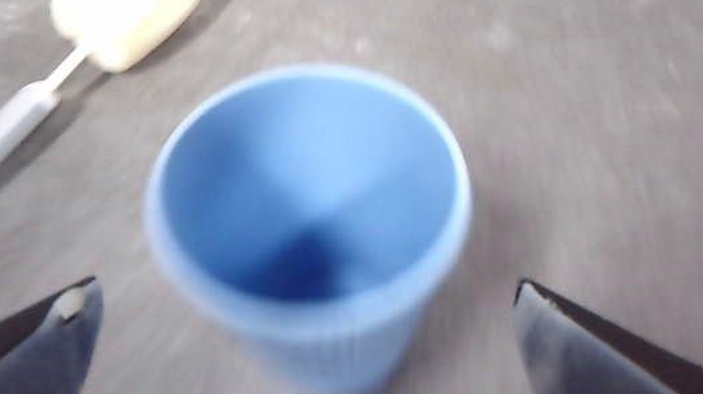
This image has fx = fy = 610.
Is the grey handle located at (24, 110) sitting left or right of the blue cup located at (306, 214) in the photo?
Left.
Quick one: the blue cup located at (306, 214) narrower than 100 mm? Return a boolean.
True
